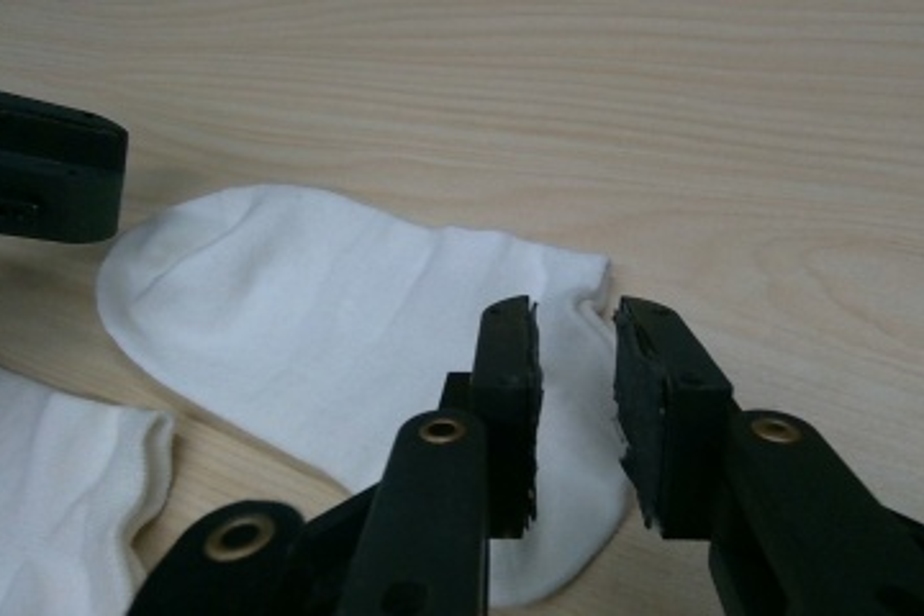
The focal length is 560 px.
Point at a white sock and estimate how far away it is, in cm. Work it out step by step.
Pixel: (293, 304)
Opposite edges: (313, 464), (469, 232)
Size in the image = √((469 - 313)² + (464 - 232)²) = 280 px
Real size ≈ 8.1 cm
Distance = focal length · real size / size in the image = 560 · 8.1 / 280 = 16.2 cm
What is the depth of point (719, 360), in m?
0.143
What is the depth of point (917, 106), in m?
0.179
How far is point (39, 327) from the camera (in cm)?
19.1
